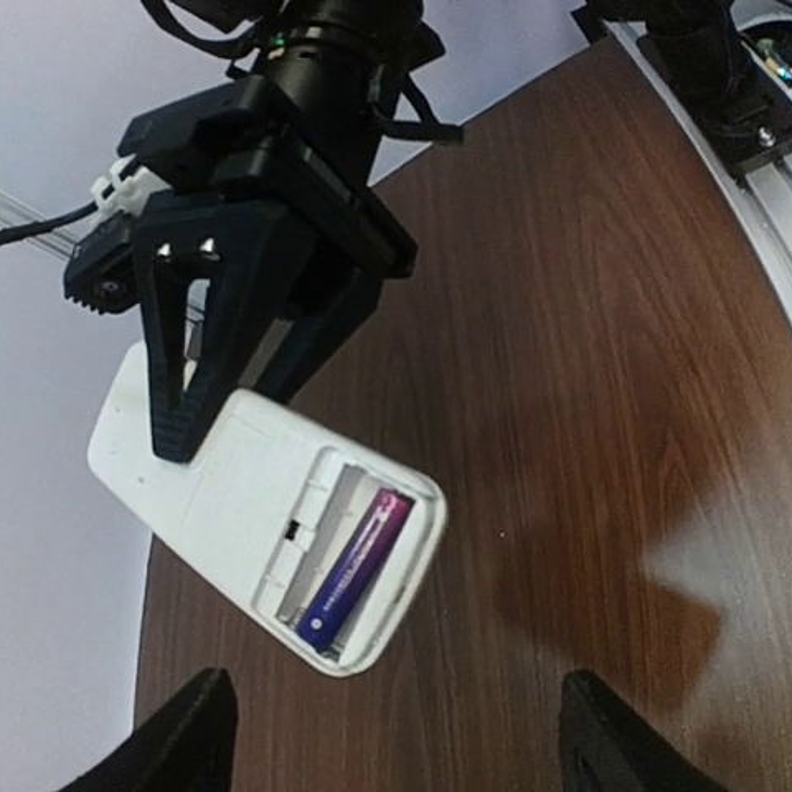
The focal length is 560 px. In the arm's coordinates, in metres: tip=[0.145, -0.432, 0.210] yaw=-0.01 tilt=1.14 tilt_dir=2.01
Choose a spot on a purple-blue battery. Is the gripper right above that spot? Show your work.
Purple-blue battery: pixel (370, 545)
Where the gripper would land: (684, 681)
Error right in the image: about -0.016 m
Error up in the image: about 0.036 m
Image right, in the arm's axes = (cos(yaw), sin(yaw)) = (cos(-0.01), sin(-0.01)) = (1.000, -0.010)
Image up, in the arm's axes = (-sin(yaw), cos(yaw)) = (0.010, 1.000)
Move = error right * image right + error up * image up = -0.016 * (1.000, -0.010) + 0.036 * (0.010, 1.000) = (-0.016, 0.036) m
Target = tip + move = (0.145, -0.432) + (-0.016, 0.036) = (0.129, -0.396) m
Distance to move = sqrt((-0.016)^2 + 0.036^2) = 0.039 m
Lined up (within 0.02 m)? 0.039 >= 0.02, so no
